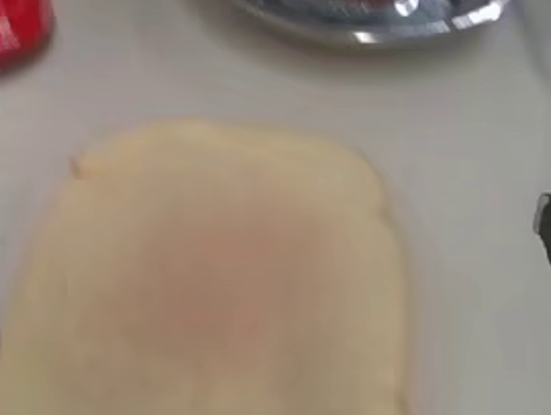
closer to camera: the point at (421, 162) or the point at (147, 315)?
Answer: point at (147, 315)
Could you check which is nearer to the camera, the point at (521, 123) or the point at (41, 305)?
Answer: point at (41, 305)
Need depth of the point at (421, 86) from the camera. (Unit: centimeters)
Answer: 30.6
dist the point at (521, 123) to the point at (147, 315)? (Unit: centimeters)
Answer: 16.0
